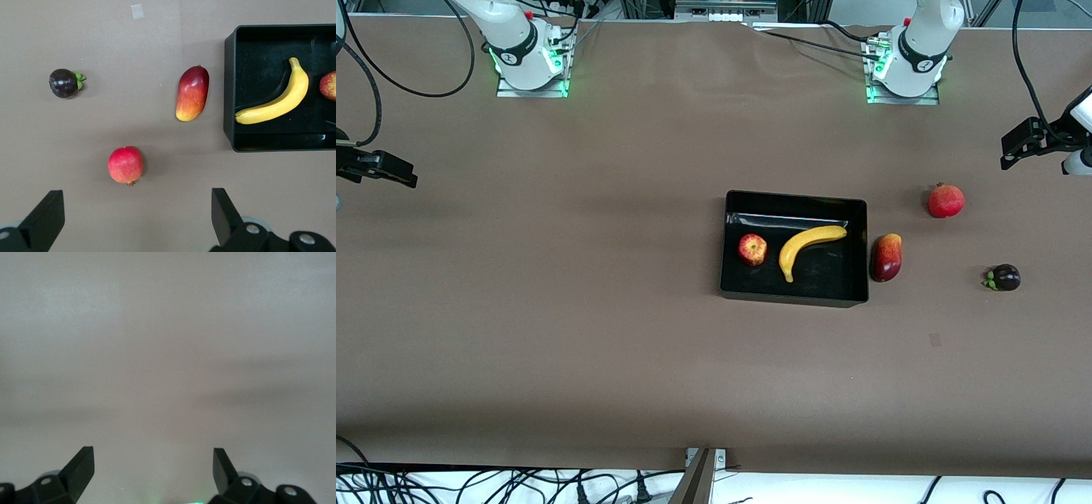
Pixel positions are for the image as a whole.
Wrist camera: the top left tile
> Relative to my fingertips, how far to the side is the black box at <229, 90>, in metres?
Right 0.163 m
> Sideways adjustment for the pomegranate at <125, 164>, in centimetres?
Left 5.3 cm
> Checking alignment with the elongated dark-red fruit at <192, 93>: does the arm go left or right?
Right
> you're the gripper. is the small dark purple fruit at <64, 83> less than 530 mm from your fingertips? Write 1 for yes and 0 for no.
1
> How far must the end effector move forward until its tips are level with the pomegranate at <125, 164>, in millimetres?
357 mm
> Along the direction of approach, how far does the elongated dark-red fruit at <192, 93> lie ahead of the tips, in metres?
0.357 m
